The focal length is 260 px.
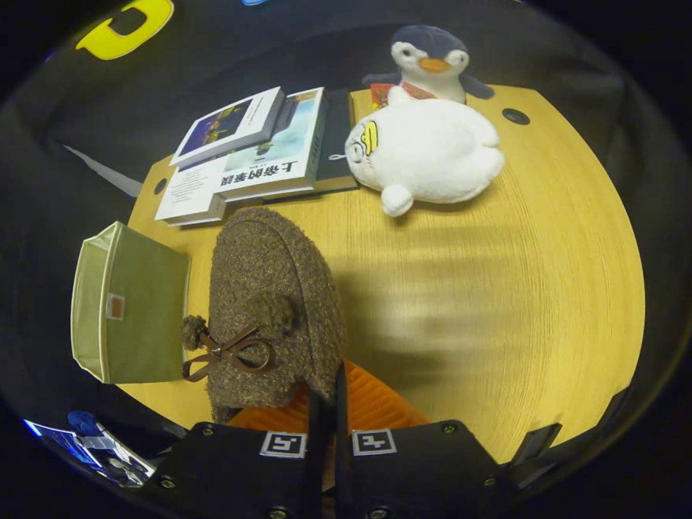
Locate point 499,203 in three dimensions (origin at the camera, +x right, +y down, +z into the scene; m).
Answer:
(0.222, -0.093, 0.314)

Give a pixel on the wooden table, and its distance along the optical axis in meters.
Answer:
[525, 286], 0.267 meters

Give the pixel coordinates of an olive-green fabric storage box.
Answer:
(133, 309)

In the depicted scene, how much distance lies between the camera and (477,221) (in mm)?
315

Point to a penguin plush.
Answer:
[434, 59]

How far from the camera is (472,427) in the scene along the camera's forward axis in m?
0.22

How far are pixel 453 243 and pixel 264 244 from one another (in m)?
0.25

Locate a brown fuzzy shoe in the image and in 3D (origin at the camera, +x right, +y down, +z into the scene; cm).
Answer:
(273, 300), at (-3.6, 2.4, 12.2)

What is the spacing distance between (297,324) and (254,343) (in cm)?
2.4

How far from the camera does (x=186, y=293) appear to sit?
1.314ft

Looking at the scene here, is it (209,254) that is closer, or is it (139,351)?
(139,351)

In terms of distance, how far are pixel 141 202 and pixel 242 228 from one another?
0.74m

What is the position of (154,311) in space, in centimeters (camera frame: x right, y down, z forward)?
(-30.4, 9.4, 32.0)

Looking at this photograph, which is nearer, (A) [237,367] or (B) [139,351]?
(A) [237,367]

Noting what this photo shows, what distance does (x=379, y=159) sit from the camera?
0.910 feet

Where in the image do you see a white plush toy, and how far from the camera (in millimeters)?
(422, 155), 248 millimeters

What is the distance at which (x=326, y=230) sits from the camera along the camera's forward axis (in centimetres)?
37.1

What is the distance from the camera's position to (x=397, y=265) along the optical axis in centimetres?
32.4

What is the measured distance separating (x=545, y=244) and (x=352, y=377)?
1.076 ft

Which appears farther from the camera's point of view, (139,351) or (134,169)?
(134,169)

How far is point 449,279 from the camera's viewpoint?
0.978 ft

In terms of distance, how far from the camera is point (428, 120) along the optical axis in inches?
9.25
